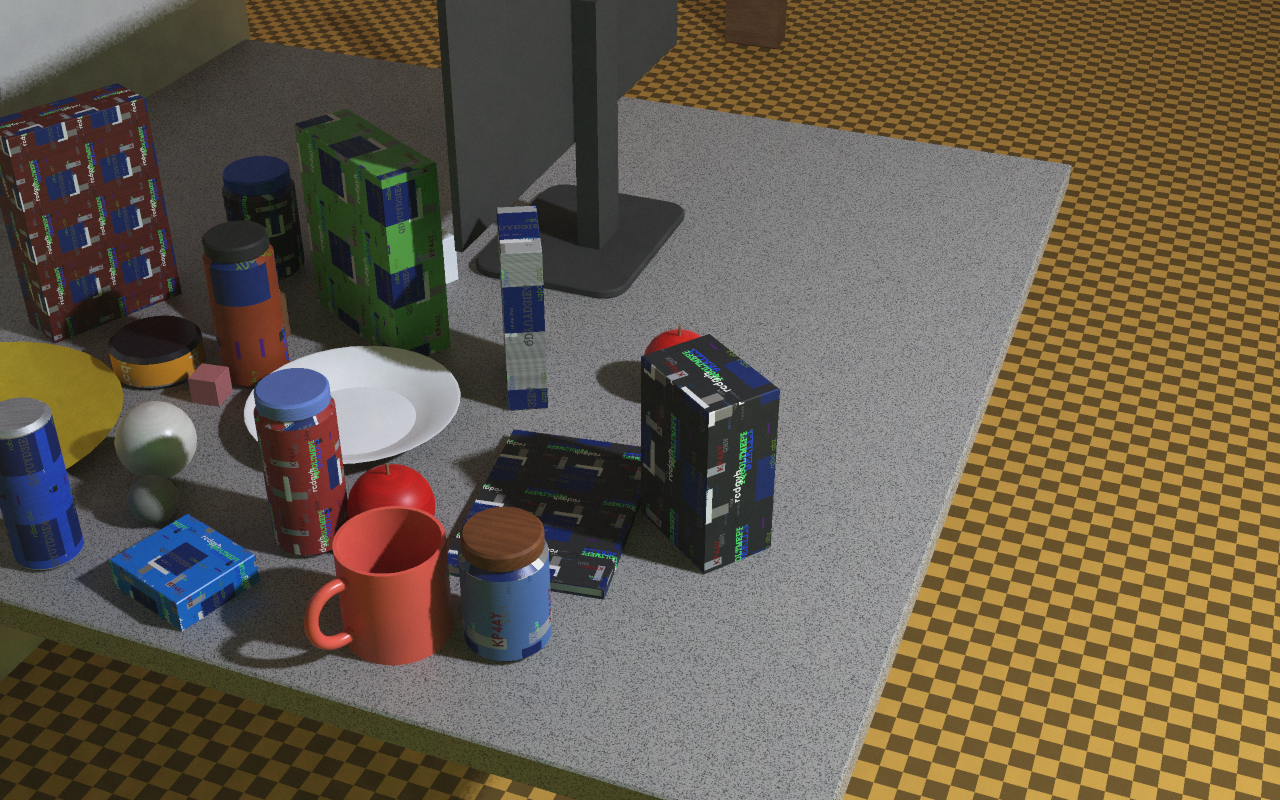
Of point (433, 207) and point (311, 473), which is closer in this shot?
point (311, 473)

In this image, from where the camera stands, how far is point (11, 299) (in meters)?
1.578

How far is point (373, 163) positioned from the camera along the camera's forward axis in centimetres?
139.1

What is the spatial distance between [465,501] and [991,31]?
3.044 meters

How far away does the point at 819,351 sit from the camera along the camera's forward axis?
1.495m

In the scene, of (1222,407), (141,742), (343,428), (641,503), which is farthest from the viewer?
(1222,407)

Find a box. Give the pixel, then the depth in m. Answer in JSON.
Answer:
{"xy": [522, 307], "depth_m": 1.350}

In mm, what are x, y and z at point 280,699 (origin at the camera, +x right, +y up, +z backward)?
(-261, -218, -1125)

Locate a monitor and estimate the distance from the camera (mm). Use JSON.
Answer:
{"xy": [535, 111], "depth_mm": 1482}

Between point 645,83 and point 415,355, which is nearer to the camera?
point 415,355

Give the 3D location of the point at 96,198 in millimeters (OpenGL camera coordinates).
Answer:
(-518, 192, -1475)

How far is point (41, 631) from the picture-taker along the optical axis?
3.912 ft

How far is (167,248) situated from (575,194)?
0.458m

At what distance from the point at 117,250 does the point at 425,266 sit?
1.056 feet

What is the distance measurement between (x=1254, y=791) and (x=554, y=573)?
1.066 meters

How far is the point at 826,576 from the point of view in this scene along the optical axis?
121.4 centimetres

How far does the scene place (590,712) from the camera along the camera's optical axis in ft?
3.577

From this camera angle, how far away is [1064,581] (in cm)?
215.1

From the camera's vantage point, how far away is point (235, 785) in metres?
1.839
